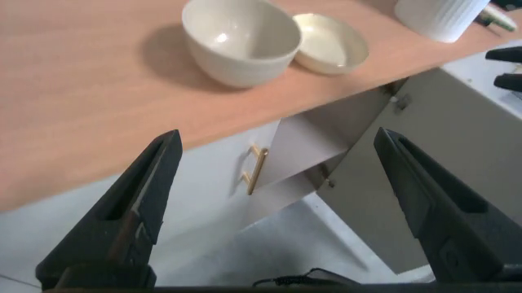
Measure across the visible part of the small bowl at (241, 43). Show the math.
Actual size ≈ 13.4 cm
Edge pixels: (188, 43), (299, 43)
Size in the image = 299 − 188 = 111 px
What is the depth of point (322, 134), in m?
0.801
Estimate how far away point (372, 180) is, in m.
0.781
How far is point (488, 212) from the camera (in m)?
0.078
